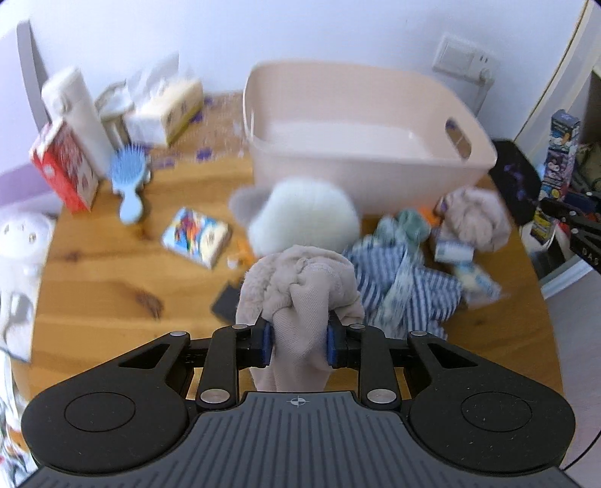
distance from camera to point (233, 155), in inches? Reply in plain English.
The image puts point (233, 155) at a depth of 15.2 inches.

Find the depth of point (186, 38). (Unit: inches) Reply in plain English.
The range from the camera to point (186, 38) is 13.9 inches.

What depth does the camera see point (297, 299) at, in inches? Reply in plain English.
The z-distance from the camera to point (297, 299) is 4.6 inches.

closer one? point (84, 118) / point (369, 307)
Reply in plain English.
The nearer to the camera, of point (84, 118) and point (369, 307), is point (369, 307).

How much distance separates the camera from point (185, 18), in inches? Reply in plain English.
Looking through the camera, point (185, 18) is about 12.6 inches away.

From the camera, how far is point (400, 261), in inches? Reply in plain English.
As far as I can tell, point (400, 261) is 9.2 inches from the camera.

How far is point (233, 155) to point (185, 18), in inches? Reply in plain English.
The Euclidean distance from point (233, 155) to point (185, 18) measures 10.3 inches.

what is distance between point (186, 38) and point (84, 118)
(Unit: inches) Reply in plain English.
The distance of point (186, 38) from point (84, 118) is about 8.7 inches.

